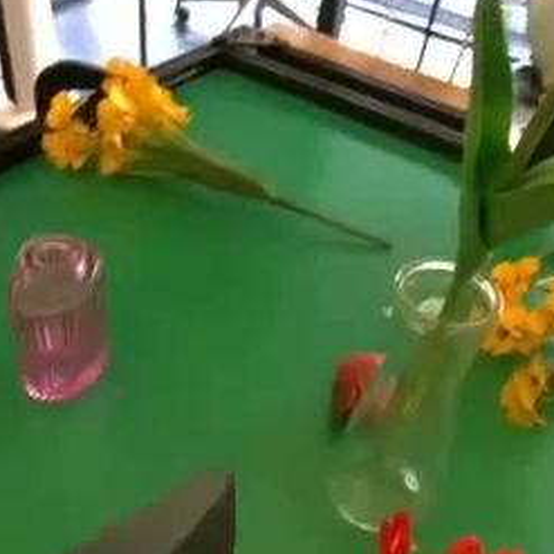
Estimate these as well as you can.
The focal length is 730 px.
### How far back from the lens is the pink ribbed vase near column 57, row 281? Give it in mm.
The depth is 390 mm.

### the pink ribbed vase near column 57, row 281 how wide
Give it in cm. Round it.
About 5 cm.

